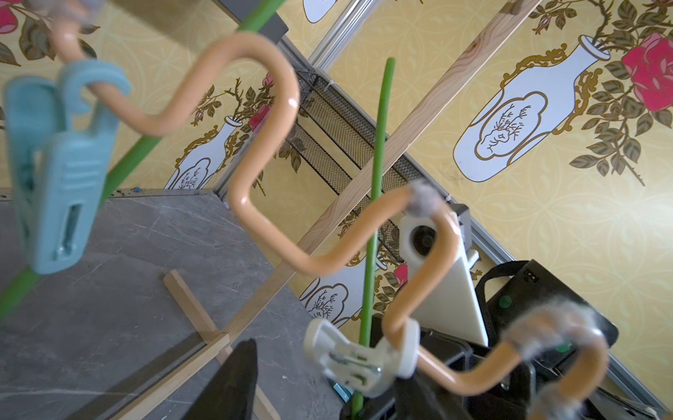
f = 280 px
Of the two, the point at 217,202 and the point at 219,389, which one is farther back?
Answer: point at 217,202
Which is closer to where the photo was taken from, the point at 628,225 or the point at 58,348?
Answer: point at 58,348
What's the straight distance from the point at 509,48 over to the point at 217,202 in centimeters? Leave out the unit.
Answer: 74.9
